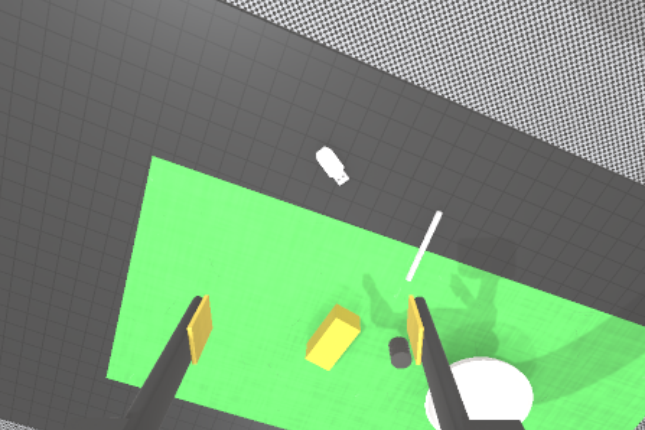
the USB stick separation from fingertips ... 266 millimetres
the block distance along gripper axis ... 252 millimetres
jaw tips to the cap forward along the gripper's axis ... 251 millimetres
